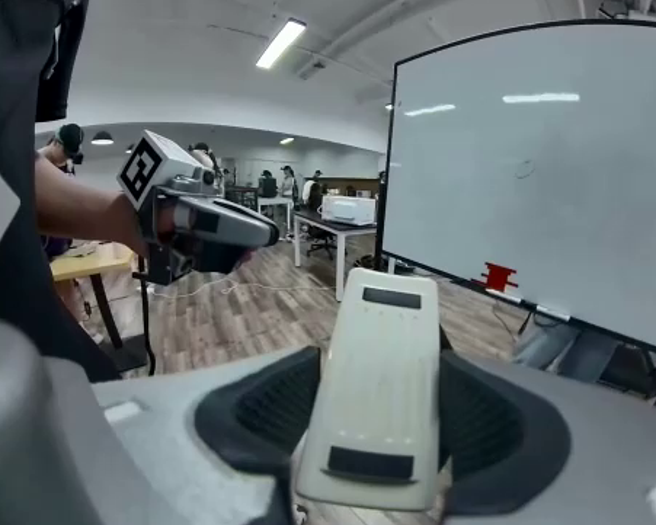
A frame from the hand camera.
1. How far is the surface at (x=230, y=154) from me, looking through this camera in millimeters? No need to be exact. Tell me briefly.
Approximately 4736 mm.
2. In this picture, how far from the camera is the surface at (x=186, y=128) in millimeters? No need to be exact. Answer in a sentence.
I'd say 3808 mm.
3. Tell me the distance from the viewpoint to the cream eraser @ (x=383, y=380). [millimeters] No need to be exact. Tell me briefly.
About 86 mm.
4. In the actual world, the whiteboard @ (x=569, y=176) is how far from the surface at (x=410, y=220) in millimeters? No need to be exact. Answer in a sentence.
It comes to 646 mm.
